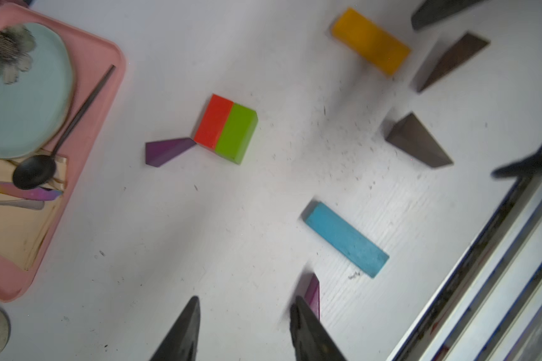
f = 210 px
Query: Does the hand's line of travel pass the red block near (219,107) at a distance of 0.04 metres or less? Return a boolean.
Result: False
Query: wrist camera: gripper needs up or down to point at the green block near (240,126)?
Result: Up
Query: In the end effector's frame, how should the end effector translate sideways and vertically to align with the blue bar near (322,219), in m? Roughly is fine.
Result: Right: 0.09 metres, then down: 0.05 metres
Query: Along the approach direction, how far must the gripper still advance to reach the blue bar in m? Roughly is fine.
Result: Approximately 0.14 metres
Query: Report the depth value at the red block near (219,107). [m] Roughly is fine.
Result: Approximately 0.26 metres
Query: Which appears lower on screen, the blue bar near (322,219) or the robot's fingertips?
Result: The robot's fingertips
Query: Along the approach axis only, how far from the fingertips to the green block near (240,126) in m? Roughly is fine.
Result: Approximately 0.19 metres
